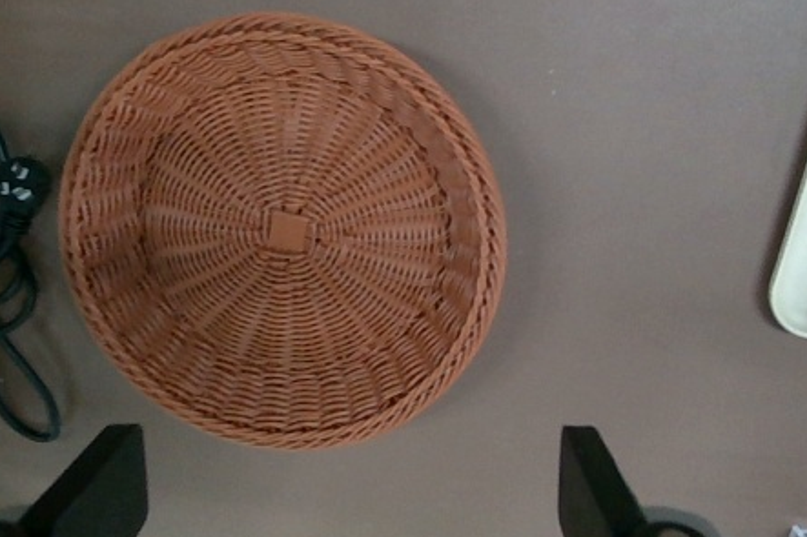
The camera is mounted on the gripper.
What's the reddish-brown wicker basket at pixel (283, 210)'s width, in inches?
11.4 inches
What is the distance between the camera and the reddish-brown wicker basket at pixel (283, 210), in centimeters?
49.2 centimeters
